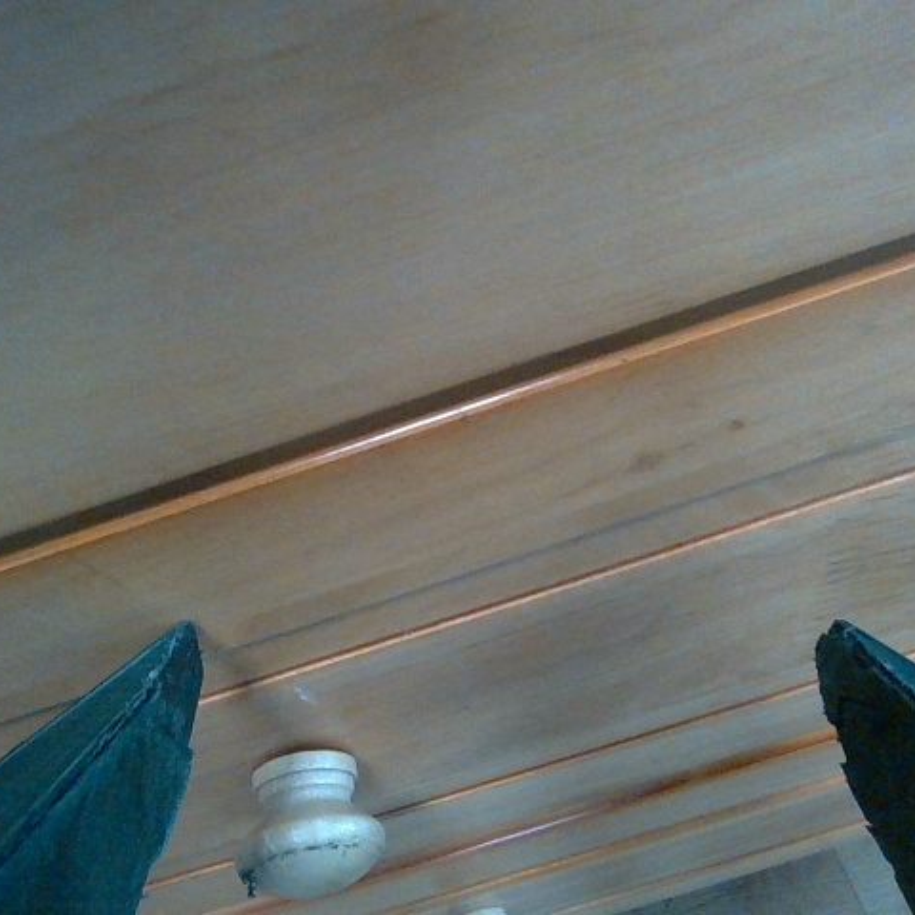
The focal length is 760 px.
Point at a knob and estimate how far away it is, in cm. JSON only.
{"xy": [313, 824], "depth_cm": 12.7}
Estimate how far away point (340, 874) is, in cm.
13.1
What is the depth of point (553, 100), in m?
0.061
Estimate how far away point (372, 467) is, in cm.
8.6
